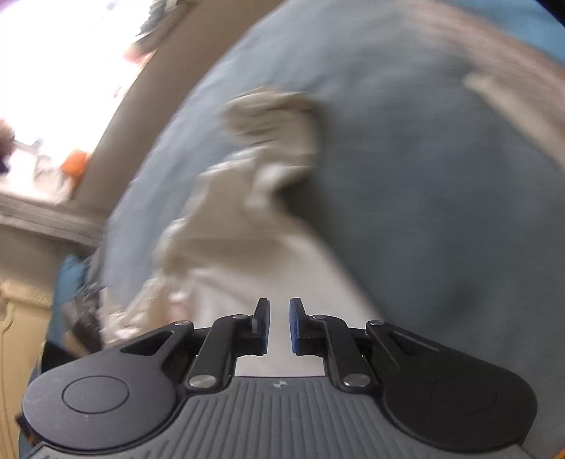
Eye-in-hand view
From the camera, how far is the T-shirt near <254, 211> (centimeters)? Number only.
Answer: 24.8
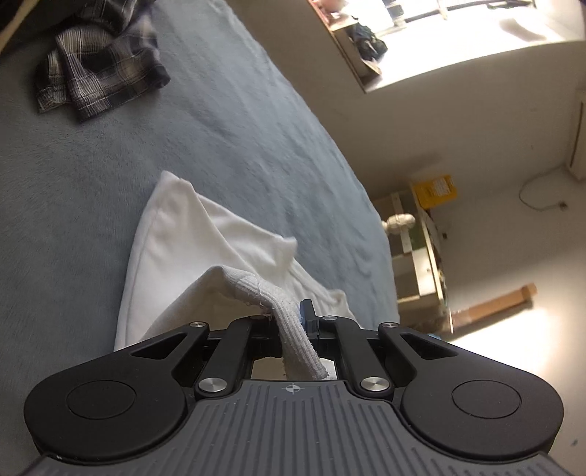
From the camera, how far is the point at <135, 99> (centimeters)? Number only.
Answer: 21.0
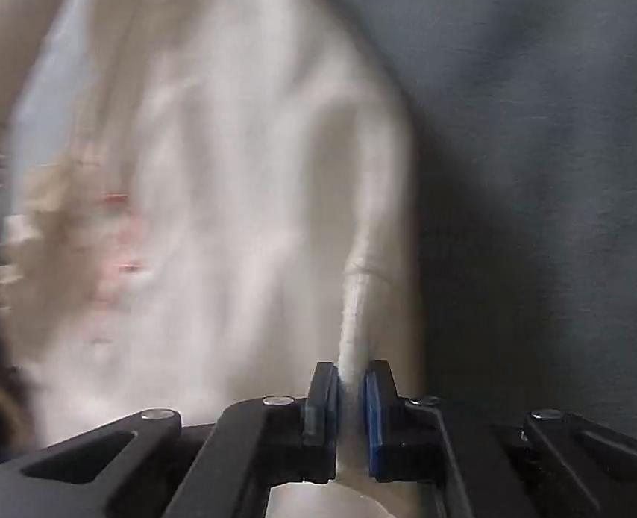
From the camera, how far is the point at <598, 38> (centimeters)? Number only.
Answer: 15.2
